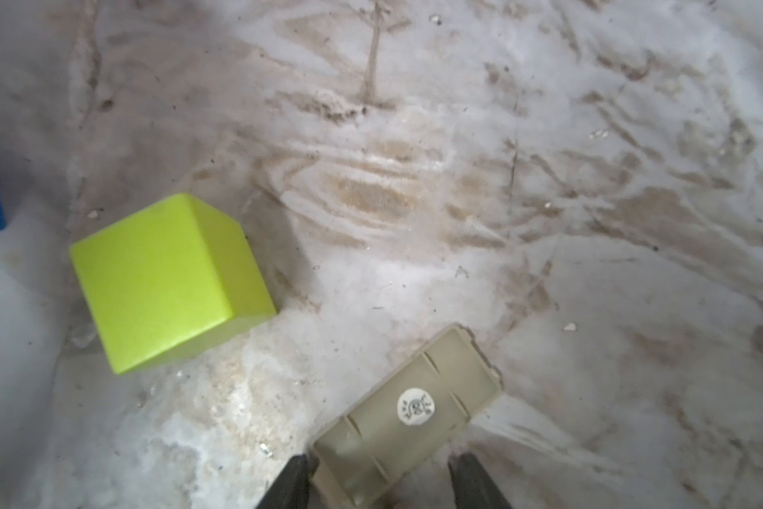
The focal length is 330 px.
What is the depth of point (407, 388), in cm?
10.0
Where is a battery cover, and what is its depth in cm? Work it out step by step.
Pixel: (409, 406)
Edge pixels: (319, 490), (481, 355)
Size in the image = sqrt((481 - 319)^2 + (490 - 355)^2) = 211 px
Actual size: about 6.2 cm
Depth = focal length * actual size / size in the image = 330 * 6.2 / 211 = 9.7 cm
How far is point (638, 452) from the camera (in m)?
0.098
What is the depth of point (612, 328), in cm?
10.1
